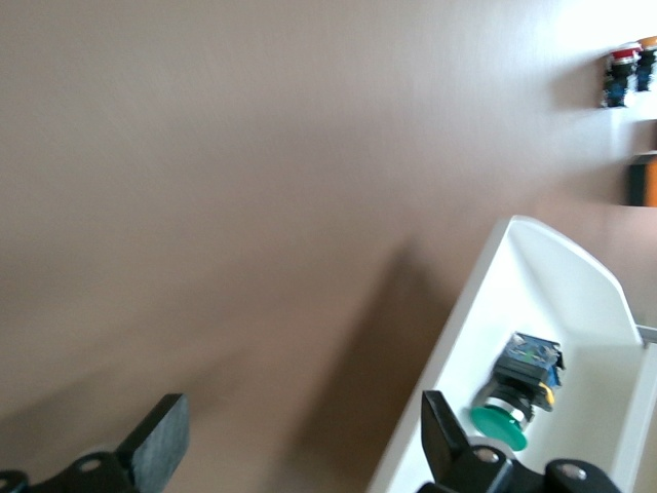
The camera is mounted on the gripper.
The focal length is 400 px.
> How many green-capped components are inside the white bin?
One component
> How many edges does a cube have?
Twelve edges
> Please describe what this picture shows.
The picture shows a brownish surface with a white bin holding a green-capped push-button component, black gripper fingers at the lower edge, and a few other small parts at the upper right.
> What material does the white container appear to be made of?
The white container appears to be made of plastic.
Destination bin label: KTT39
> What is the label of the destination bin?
The destination bin is labelled KTT39.
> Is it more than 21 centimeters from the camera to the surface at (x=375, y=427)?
yes
